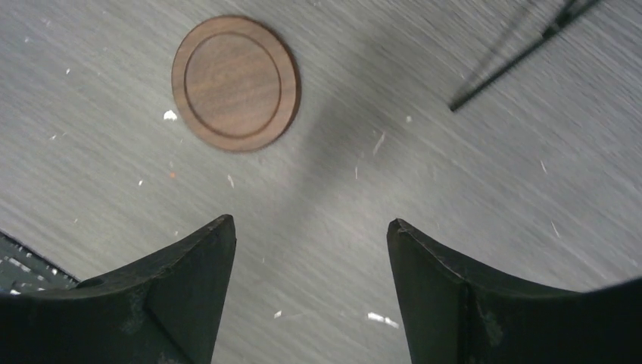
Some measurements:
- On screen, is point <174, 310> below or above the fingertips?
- below
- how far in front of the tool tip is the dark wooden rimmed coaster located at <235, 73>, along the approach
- approximately 12.1 cm
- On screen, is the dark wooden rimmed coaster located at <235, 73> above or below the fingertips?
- above
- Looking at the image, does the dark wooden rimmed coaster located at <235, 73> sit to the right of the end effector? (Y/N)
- N
